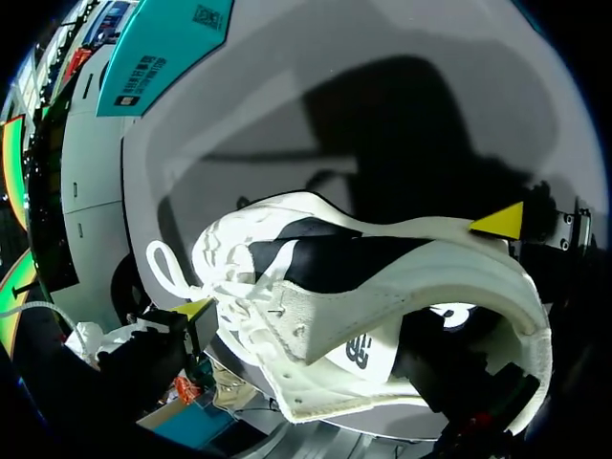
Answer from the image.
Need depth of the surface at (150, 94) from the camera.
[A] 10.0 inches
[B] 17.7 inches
A
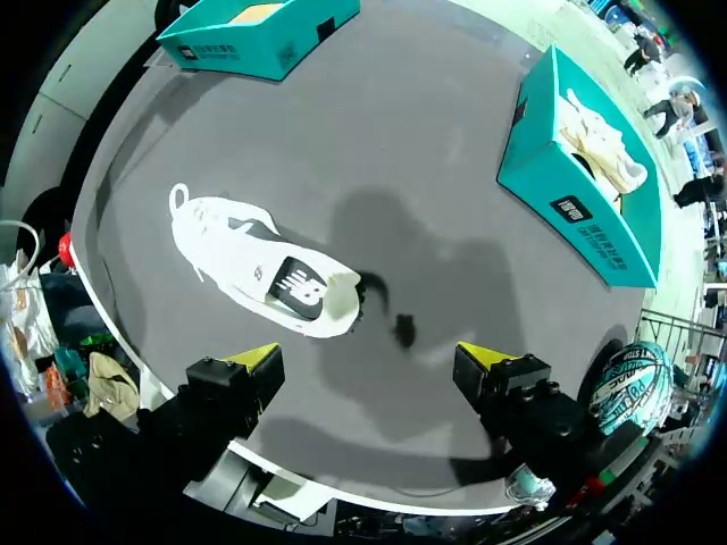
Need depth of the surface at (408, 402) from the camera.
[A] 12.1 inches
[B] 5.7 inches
A
